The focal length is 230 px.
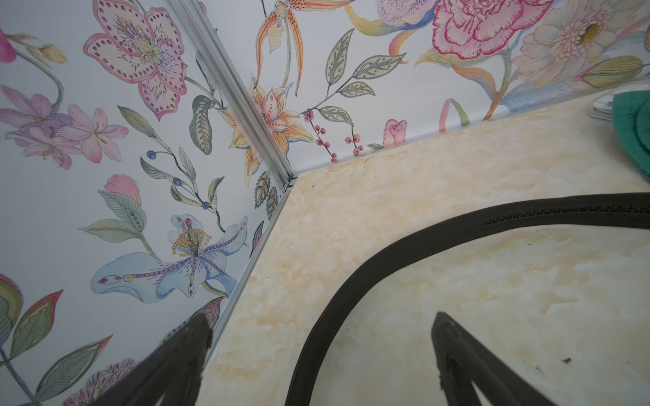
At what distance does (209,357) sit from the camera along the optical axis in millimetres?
272

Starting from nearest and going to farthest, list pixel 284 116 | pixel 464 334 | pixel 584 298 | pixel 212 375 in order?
pixel 464 334
pixel 584 298
pixel 212 375
pixel 284 116

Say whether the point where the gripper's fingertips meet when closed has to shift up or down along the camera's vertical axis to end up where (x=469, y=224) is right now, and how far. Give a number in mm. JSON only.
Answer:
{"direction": "up", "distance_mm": 26}

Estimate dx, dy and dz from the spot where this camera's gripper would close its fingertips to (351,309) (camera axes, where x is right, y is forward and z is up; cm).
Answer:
(3.2, 14.3, -5.9)

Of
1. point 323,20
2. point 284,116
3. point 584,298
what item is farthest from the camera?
point 284,116

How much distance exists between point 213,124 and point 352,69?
0.904ft

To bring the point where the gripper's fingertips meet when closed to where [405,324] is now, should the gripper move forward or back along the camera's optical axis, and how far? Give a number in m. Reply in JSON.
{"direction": "forward", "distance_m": 0.112}

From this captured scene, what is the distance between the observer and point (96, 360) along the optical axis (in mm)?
245

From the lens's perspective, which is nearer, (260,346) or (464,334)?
(464,334)

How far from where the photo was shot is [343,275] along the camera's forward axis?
27.3 cm

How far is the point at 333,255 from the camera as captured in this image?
0.997ft

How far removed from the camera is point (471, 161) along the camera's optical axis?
31.9 cm

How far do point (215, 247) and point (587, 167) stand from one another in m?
0.505

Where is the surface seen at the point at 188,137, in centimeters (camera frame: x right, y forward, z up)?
(-22.2, 38.0, 9.4)

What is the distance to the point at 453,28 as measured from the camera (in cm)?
34.2

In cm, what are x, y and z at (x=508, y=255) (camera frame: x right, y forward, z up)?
(17.5, 21.3, -5.0)

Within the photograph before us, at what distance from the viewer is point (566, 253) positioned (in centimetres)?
19.4

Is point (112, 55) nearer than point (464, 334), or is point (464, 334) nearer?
point (464, 334)

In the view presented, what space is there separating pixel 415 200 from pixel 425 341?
168 mm

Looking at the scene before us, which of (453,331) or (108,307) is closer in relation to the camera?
(453,331)

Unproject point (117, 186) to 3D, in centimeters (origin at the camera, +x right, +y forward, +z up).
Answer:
(-25.4, 28.4, 1.3)

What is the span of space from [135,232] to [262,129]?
12.11 inches

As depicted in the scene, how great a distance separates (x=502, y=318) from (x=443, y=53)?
1.180 ft

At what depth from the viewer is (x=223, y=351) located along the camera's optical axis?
0.268 meters

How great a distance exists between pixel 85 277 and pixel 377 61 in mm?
486

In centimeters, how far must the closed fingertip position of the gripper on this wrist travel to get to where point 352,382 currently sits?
13.9

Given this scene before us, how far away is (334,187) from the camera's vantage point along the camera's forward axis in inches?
16.51
